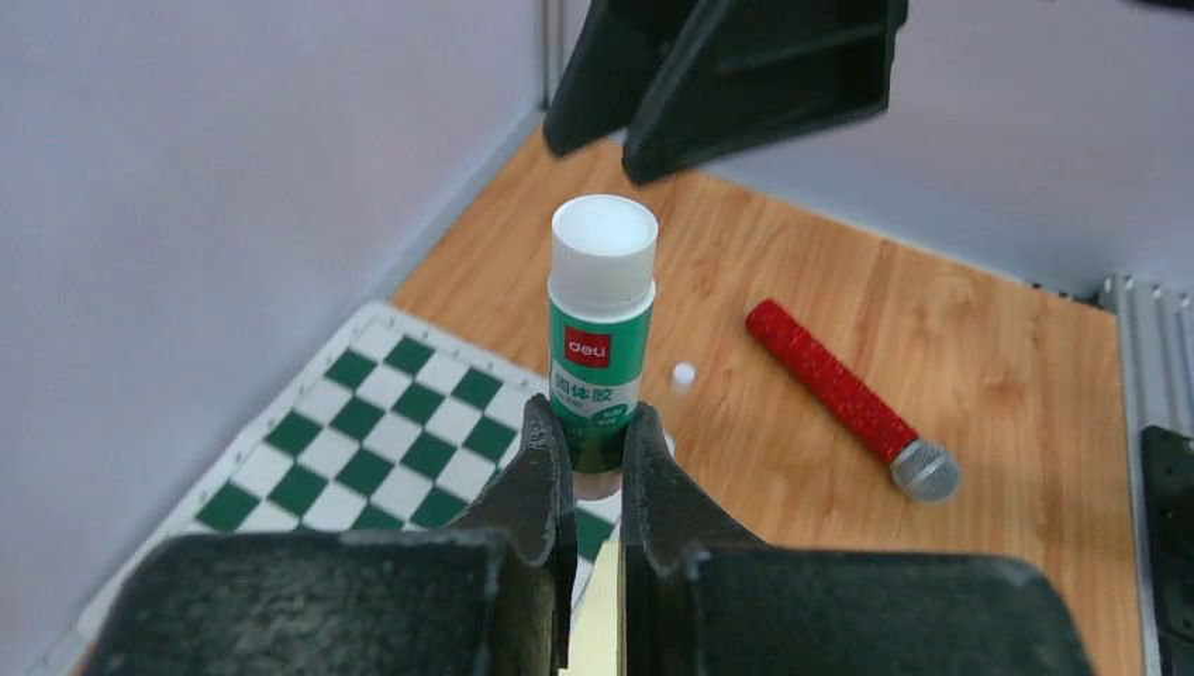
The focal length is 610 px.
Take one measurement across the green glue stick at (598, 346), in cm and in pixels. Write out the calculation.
True size ≈ 1.8 cm
Endpoints: (549, 345), (645, 348)
Size in pixels = sqrt((645 - 549)^2 + (348 - 345)^2) = 96 px
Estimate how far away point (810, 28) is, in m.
0.170
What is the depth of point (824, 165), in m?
0.749
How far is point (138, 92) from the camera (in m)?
0.345
